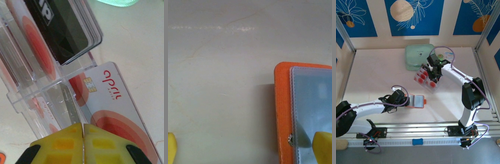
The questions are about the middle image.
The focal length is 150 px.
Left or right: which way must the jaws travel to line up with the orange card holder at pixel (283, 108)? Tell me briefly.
Right, no doubt.

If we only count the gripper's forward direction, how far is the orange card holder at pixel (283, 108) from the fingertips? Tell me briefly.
Approx. 0.9 centimetres.

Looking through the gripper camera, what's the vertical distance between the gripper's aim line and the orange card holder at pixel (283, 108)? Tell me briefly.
Target offset 1.8 centimetres up.

